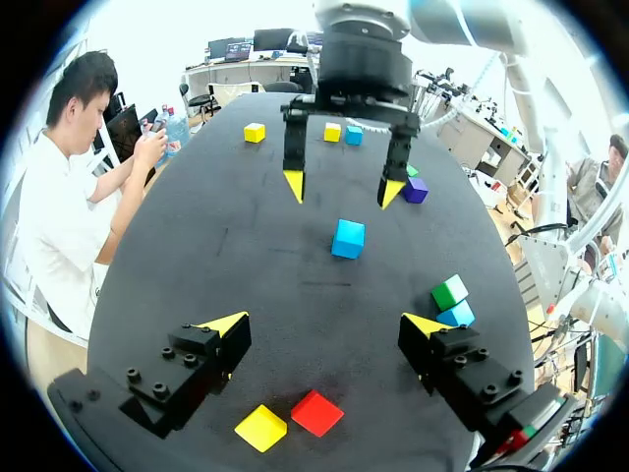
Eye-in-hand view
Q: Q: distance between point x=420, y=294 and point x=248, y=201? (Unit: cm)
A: 25.6
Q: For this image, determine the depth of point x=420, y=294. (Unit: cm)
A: 22.6
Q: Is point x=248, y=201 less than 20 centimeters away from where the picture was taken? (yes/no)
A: no
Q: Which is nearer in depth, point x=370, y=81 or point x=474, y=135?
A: point x=370, y=81
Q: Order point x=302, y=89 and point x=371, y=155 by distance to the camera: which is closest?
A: point x=371, y=155
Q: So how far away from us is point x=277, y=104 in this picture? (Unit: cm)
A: 50.7
